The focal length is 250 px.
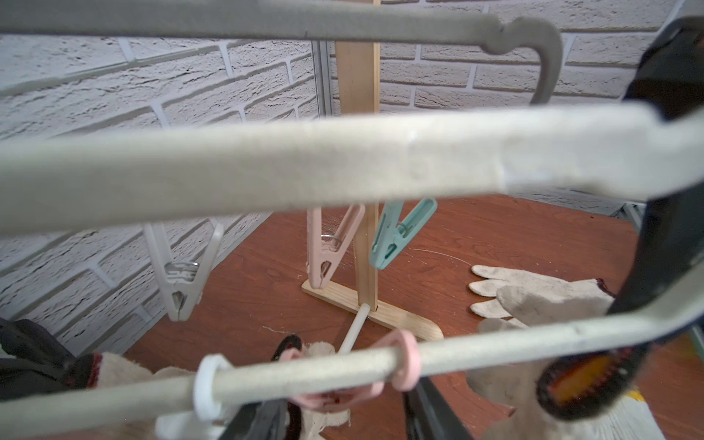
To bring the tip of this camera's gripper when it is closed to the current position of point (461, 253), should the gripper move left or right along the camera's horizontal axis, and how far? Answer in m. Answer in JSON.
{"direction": "right", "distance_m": 0.211}

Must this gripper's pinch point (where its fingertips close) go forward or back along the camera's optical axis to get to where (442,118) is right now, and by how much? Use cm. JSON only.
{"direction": "back", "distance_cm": 5.0}

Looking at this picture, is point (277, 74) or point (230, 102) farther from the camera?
point (277, 74)

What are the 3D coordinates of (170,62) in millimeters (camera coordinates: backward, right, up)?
(-353, -252, 221)

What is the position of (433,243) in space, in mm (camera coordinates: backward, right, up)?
(-475, 168, -29)

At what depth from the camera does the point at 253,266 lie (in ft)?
1.50

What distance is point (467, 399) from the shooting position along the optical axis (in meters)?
0.29

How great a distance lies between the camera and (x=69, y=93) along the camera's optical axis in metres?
0.27

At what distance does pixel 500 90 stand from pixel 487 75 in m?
0.04

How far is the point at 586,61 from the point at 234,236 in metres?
0.72

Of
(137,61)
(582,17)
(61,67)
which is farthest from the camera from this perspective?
(582,17)

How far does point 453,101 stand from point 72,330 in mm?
755

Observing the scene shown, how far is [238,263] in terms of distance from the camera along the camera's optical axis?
46.4cm

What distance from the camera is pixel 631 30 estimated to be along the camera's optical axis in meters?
0.40

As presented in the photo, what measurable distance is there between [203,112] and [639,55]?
726mm

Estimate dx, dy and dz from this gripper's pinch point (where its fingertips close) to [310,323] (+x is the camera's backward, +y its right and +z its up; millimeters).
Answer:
(-277, -55, -85)

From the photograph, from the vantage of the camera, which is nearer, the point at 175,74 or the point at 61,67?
the point at 61,67

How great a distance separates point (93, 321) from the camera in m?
0.34

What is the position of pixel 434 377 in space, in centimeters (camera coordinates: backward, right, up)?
(-31.0, 11.0, -17.6)

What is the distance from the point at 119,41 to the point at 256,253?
0.33m

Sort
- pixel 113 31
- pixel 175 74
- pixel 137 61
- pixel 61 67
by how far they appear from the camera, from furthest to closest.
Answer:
pixel 175 74, pixel 137 61, pixel 61 67, pixel 113 31

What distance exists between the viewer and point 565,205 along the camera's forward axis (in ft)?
1.89

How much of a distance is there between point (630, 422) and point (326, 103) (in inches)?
29.62

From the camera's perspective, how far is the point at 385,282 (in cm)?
41.6

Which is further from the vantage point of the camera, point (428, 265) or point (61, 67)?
point (428, 265)

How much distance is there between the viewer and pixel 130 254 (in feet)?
1.19

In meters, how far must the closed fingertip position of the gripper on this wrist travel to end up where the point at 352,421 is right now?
0.24
